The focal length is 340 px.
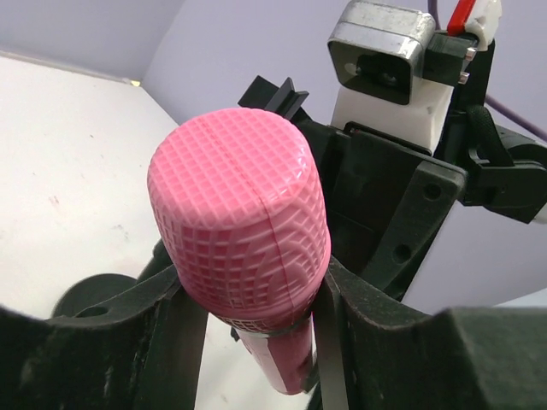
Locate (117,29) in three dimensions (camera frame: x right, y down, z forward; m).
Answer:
(-0.328, -0.372, 0.685)

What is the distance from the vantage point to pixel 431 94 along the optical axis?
0.15 m

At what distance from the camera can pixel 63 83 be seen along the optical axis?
59.1 centimetres

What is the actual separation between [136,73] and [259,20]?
32.9 centimetres

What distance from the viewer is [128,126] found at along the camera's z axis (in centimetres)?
62.8

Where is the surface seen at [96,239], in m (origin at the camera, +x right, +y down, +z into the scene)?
(-0.212, 0.036, 0.392)

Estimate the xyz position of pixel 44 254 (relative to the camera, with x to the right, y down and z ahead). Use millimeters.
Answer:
(-236, 46, 338)

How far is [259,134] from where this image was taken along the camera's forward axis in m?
0.08

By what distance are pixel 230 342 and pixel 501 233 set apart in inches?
20.57

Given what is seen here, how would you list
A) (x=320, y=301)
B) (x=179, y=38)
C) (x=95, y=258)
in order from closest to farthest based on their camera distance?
(x=320, y=301)
(x=95, y=258)
(x=179, y=38)

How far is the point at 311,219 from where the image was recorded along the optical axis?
78 millimetres

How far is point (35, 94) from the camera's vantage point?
0.52 m

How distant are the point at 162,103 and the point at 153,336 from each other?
85.6 centimetres

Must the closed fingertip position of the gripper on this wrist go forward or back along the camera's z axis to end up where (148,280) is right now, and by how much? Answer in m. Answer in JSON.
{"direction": "back", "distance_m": 0.050}

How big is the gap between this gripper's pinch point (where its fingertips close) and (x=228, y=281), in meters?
0.07

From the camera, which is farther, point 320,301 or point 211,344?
point 211,344

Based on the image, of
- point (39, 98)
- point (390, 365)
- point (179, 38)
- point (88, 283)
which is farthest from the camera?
point (179, 38)

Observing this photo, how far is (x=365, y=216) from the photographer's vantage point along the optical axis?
18.7cm

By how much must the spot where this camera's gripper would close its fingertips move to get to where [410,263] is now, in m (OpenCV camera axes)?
(0.071, 0.007, 0.010)

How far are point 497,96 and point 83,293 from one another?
67.8cm

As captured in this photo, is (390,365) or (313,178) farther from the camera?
(313,178)

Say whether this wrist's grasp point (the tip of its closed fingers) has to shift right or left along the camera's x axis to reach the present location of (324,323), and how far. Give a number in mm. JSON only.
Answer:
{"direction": "right", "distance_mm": 22}

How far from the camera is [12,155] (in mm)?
402

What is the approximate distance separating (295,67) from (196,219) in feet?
2.30

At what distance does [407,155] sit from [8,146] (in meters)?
0.47

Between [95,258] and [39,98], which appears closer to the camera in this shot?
[95,258]

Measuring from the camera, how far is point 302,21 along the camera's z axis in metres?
0.67
